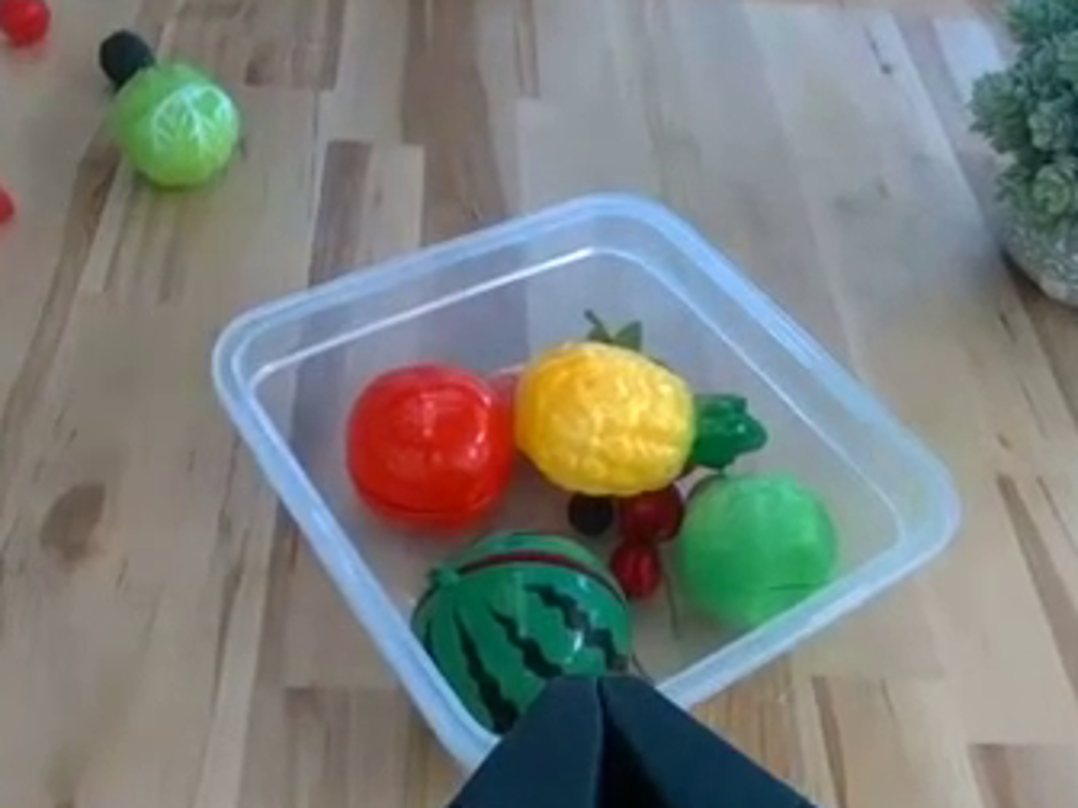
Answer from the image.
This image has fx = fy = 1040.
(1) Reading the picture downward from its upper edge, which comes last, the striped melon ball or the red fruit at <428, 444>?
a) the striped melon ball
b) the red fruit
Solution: a)
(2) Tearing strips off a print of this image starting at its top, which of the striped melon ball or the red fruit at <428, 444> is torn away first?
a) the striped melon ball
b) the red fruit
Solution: b)
